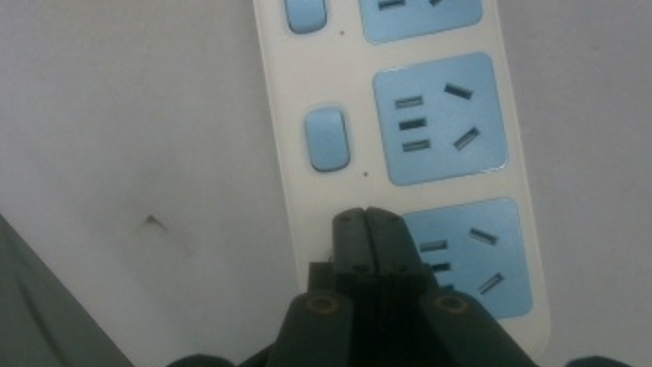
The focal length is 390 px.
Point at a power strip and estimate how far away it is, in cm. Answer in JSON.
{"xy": [396, 123], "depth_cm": 11.3}
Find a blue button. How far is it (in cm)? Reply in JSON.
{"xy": [324, 127], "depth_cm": 11.4}
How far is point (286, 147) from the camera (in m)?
0.116
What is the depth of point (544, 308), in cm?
11.1
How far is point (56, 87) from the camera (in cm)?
15.1
